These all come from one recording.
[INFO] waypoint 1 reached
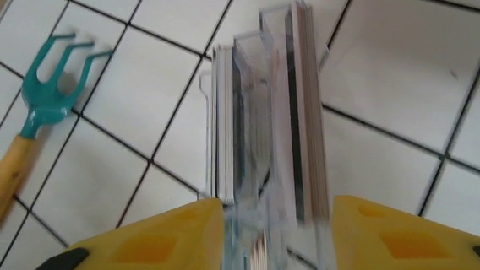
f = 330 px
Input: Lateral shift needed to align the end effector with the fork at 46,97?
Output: left 0.215m
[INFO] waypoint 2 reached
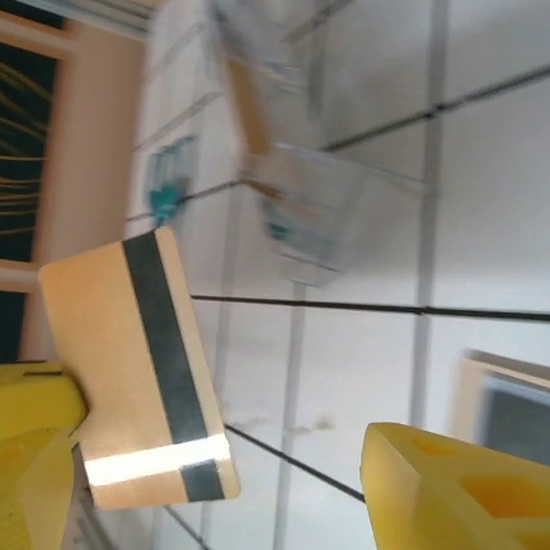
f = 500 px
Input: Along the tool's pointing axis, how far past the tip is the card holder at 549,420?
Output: 0.068m
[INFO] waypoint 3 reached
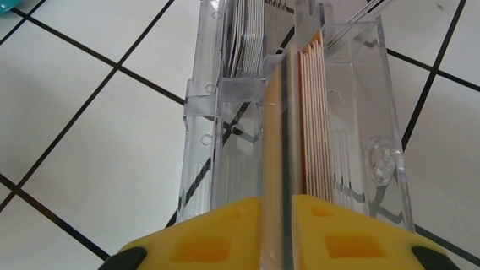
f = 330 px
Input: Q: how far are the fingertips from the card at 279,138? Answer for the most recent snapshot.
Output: 0.039m
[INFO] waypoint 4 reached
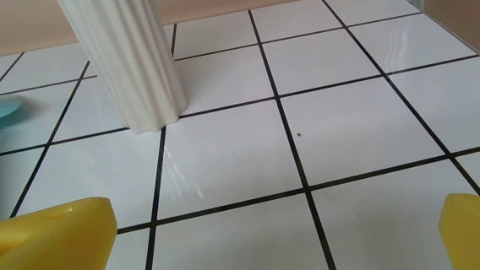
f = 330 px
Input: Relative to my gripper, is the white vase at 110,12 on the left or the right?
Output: left
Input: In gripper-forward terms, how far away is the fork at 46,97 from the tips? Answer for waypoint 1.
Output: 0.210m
